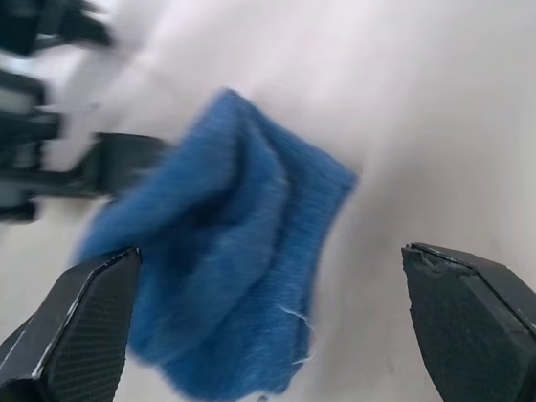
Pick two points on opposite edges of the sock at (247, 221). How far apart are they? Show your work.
Real size ≈ 8.6 cm
Edges: (149, 362), (303, 142)
Apparent size = √((303 - 149)² + (362 - 142)²) = 269 px
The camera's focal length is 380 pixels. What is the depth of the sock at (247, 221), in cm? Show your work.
Distance from the camera = focal length · real size / apparent size = 380 · 8.6 / 269 = 12.1 cm
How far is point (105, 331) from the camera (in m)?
0.074
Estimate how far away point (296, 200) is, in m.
0.125
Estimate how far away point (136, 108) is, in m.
0.205
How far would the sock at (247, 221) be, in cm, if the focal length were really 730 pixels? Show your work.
Distance from the camera = focal length · real size / apparent size = 730 · 8.6 / 269 = 23.3 cm
